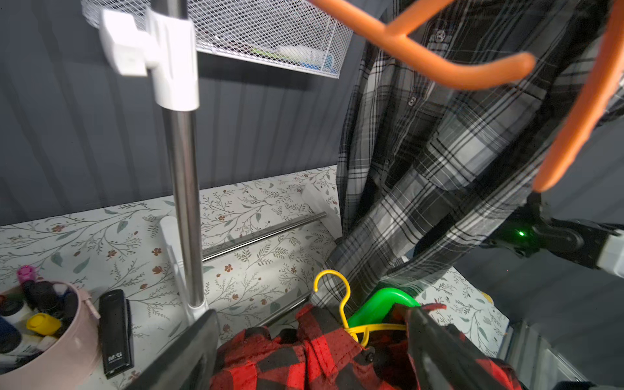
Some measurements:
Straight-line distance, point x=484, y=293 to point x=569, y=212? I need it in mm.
Approx. 288 mm.

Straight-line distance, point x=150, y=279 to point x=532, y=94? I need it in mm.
Approx. 605 mm.

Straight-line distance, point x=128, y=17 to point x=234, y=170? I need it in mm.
Approx. 520 mm.

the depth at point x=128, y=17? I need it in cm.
Approx. 11.7 cm.

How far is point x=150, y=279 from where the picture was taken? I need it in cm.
Approx. 39.8 cm.

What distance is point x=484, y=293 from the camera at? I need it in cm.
Approx. 64.8 cm.

